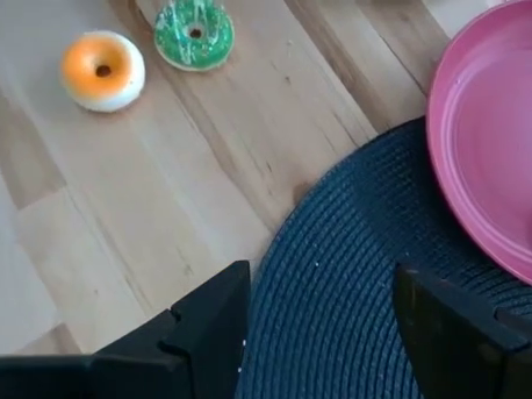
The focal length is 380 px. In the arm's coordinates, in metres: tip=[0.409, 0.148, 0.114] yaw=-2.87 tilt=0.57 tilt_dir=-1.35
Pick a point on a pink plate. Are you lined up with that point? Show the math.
Pink plate: at (516, 105)
Spot straight below the gripper: (301, 282)
Offset right in the picture ~ 0.150 m
Offset up in the picture ~ 0.120 m
Picture right, in the arm's axes = (cos(yaw), sin(yaw)) = (cos(-2.87), sin(-2.87)) = (-0.963, -0.268)
Picture up, in the arm's axes = (-sin(yaw), cos(yaw)) = (0.268, -0.963)
Move = offset right * picture right + offset up * picture up = 0.150 * (-0.963, -0.268) + 0.120 * (0.268, -0.963) = (-0.112, -0.156) m
Target = tip + move = (0.409, 0.148) + (-0.112, -0.156) = (0.297, -0.008) m
Distance to move = sqrt((-0.112)**2 + (-0.156)**2) = 0.192 m
Lined up (within 0.02 m)? 0.192 >= 0.02, so no
